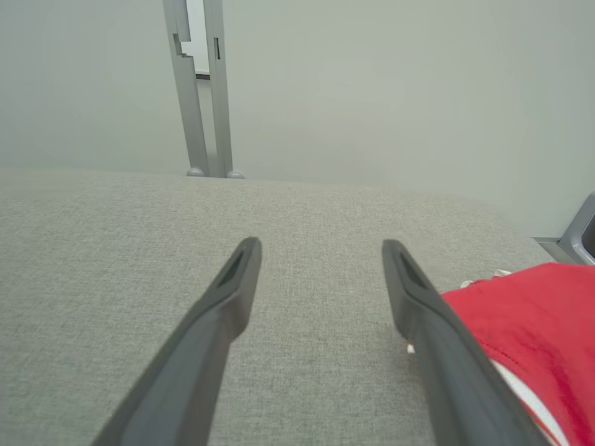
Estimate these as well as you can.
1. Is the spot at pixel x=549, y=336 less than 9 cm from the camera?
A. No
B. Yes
A
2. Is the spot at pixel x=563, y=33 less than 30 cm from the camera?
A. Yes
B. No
B
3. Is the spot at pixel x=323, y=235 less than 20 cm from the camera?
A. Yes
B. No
B
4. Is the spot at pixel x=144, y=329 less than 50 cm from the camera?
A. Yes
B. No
A
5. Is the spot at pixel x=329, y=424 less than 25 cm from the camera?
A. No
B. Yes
B
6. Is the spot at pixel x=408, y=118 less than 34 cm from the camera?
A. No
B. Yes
A
